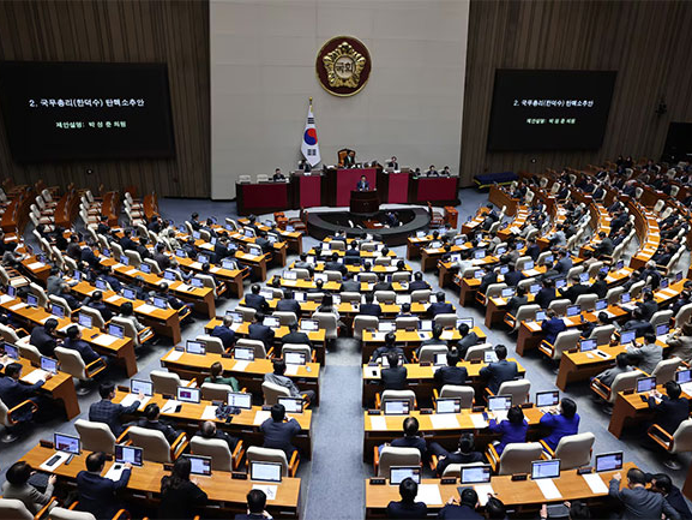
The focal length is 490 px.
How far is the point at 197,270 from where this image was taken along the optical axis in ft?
40.3

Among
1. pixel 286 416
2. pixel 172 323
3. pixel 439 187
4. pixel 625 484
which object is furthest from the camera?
pixel 439 187

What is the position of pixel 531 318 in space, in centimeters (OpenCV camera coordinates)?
(369, 117, 964)

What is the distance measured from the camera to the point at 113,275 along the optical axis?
1183 cm

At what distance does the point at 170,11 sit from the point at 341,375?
16.5 meters

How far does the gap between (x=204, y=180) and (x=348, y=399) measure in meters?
15.4

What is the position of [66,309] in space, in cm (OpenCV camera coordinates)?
(-533, 94, 928)

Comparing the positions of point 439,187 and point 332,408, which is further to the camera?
point 439,187

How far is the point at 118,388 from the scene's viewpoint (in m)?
7.00

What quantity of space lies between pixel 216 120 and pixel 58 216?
7.18m

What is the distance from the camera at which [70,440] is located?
231 inches

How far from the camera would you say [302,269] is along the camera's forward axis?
11923mm

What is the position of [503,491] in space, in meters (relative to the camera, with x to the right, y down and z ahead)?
(1.73, 2.55, 5.35)

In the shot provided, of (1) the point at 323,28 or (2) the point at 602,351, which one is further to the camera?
(1) the point at 323,28

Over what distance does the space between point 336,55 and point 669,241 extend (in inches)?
544

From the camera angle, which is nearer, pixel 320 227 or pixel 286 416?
pixel 286 416

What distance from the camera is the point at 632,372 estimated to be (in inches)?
283

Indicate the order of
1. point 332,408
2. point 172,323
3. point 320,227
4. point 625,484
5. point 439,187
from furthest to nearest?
point 439,187 > point 320,227 > point 172,323 > point 332,408 > point 625,484

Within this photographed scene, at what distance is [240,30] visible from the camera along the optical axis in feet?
61.8

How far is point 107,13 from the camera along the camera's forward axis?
1810 cm

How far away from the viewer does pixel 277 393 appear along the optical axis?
6.99 meters

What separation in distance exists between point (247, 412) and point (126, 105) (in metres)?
16.5

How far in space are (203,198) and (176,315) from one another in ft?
41.3
